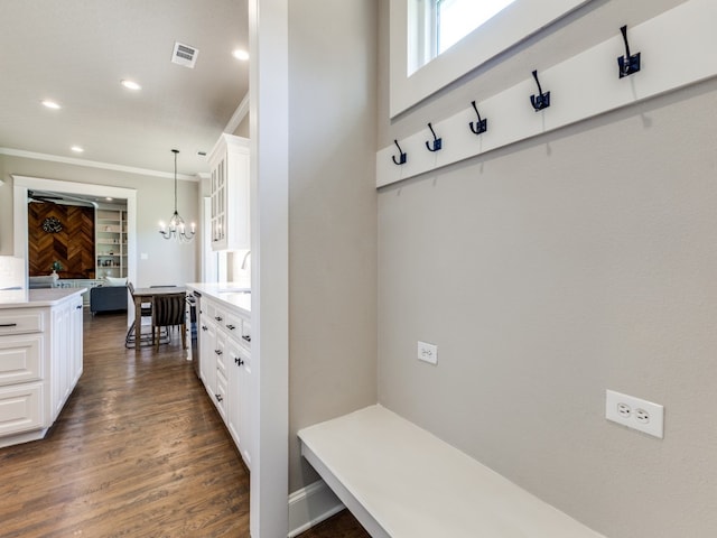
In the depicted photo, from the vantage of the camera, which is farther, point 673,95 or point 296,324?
point 296,324

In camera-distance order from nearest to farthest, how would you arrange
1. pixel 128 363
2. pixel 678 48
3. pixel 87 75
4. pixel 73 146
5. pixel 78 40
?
1. pixel 678 48
2. pixel 78 40
3. pixel 87 75
4. pixel 128 363
5. pixel 73 146

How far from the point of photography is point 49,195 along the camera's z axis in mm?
7617

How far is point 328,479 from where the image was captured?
1.20 m

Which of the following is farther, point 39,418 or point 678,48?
point 39,418

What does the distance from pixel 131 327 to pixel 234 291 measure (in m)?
3.01

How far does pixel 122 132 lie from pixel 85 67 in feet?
5.14

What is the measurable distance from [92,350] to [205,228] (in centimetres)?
276

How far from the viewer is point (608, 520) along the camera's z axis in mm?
854

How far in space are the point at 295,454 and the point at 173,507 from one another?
70 centimetres

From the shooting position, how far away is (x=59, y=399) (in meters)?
2.29

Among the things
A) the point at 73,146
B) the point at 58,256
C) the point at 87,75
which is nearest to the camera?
the point at 87,75

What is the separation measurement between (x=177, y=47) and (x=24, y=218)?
15.7 ft

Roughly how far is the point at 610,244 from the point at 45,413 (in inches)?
125

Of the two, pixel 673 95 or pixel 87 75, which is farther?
pixel 87 75

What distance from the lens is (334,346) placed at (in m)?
1.50

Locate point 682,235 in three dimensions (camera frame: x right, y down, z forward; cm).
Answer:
(77, -8, 73)

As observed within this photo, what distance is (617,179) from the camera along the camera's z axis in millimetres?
835

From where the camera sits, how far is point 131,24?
231cm

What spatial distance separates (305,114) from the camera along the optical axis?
54.6 inches

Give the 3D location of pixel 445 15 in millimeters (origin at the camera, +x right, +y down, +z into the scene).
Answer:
(400, -1169, 1431)

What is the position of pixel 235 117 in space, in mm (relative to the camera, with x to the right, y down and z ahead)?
(-1465, -1812, 3707)

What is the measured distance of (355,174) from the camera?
1550mm
